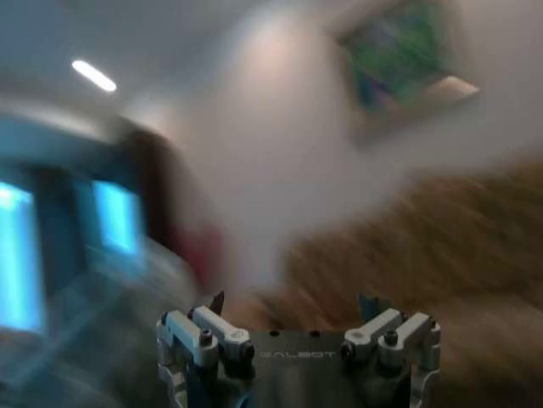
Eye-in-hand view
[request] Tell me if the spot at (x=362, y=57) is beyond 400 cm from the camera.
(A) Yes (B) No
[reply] B
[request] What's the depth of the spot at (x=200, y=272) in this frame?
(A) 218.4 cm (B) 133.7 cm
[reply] A
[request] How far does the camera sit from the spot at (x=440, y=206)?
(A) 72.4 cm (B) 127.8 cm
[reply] B
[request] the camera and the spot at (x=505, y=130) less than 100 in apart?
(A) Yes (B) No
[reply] A
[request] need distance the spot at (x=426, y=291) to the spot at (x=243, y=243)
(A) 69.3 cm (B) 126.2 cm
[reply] B
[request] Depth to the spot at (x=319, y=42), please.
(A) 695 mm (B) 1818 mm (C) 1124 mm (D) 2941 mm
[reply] B
